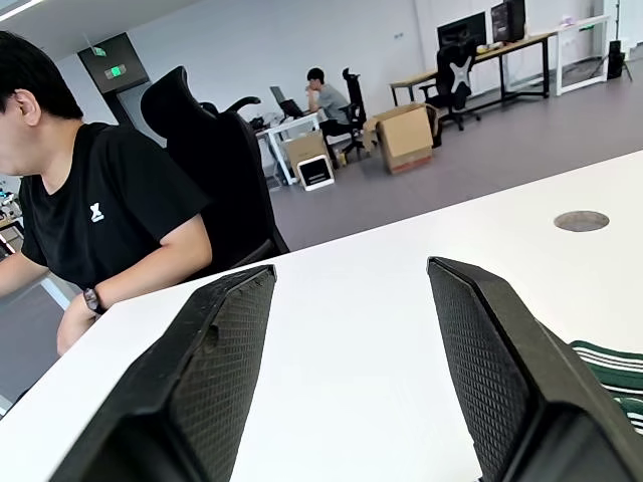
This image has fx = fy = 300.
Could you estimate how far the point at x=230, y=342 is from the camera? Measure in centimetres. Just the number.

6.9

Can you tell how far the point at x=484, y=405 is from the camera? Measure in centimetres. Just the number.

6.4

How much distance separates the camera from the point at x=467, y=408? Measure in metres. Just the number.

0.073

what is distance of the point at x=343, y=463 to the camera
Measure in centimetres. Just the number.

21.3

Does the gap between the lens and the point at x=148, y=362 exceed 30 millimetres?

Yes.

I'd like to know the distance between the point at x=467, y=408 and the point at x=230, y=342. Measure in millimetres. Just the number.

58

